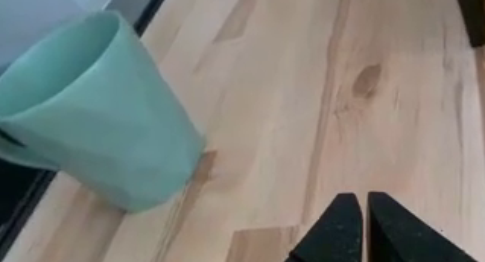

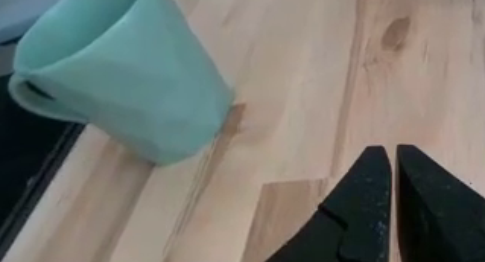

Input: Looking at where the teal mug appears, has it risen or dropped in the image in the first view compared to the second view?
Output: dropped
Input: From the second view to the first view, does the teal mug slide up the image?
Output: no
